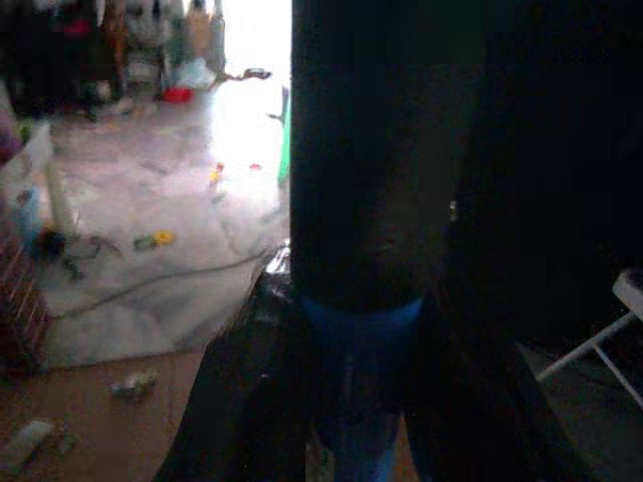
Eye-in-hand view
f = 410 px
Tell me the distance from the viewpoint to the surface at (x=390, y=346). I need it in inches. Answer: 2.8
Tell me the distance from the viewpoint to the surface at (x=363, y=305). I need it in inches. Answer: 2.5
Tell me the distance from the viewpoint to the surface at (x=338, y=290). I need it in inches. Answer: 2.5
